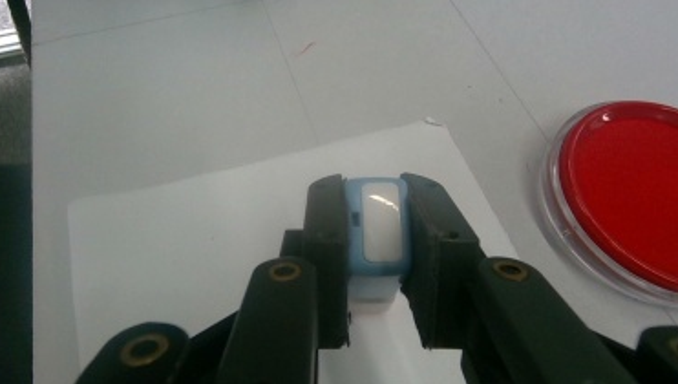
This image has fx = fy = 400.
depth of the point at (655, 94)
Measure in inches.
Maybe 7in.
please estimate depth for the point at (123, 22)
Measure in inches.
It's roughly 7in from the lens.
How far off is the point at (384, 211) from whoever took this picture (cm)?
9cm from the camera.
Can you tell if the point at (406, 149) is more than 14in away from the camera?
no
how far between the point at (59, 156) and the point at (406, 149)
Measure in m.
I'd say 0.14m.
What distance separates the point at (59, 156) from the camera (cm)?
The point at (59, 156) sits about 15cm away.
